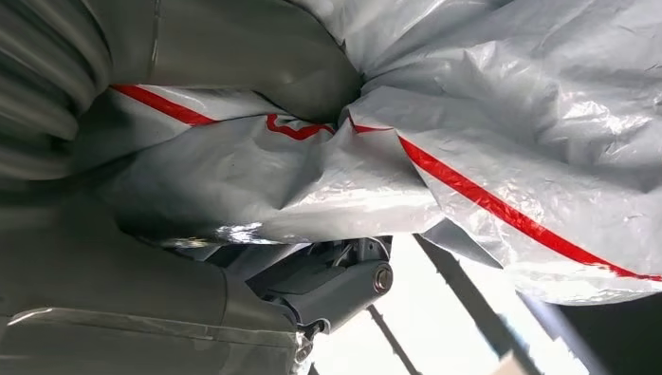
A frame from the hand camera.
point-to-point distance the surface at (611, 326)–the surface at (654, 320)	3 cm
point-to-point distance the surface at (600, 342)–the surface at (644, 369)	3 cm
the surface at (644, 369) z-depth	25 cm
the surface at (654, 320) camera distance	26 cm
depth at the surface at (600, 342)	26 cm
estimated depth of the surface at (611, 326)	26 cm
